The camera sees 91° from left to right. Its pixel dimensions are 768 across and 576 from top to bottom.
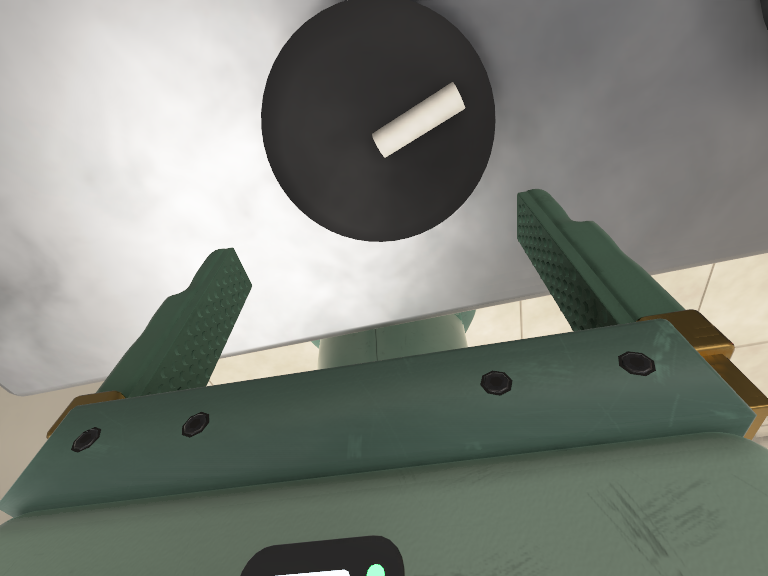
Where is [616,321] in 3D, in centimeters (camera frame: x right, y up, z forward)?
(5.0, -0.7, 8.1)

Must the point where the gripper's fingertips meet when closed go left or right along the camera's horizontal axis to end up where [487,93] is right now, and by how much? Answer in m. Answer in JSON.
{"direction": "right", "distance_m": 0.041}

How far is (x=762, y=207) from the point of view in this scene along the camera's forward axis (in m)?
0.201

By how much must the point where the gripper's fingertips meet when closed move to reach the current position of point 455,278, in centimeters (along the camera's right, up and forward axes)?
(4.6, -1.3, 7.4)

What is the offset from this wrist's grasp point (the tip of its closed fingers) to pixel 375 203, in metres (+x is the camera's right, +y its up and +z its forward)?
(0.000, 0.017, 0.006)

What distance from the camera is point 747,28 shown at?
153 millimetres

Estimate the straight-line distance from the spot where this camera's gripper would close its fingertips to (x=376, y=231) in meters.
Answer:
0.015

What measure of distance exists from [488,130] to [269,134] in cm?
8.3

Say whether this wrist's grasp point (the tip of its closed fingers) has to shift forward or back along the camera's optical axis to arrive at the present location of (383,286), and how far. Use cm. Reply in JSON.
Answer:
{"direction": "forward", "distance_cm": 7.6}

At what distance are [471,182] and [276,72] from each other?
0.083 m

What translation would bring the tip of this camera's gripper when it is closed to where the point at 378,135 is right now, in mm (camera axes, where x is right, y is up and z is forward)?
(2, 37, -13)

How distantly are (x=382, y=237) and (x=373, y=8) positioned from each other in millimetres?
83

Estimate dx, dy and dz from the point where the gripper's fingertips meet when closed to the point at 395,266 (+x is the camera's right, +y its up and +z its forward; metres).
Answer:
(0.010, -0.006, 0.068)

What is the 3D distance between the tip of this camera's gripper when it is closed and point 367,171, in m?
0.028

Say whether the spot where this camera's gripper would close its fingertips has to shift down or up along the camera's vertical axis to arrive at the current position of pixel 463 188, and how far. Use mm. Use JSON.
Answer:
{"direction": "up", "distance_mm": 23}

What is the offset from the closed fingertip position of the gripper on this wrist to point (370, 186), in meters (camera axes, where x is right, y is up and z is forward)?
(-0.002, 0.023, 0.001)

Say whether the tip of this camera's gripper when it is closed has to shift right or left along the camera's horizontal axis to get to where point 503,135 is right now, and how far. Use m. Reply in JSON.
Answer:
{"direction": "right", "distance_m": 0.059}

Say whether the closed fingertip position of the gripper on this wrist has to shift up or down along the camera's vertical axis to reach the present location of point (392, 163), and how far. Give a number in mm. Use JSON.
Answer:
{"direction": "up", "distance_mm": 30}

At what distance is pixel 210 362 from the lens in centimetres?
12.3

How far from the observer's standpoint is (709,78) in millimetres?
164
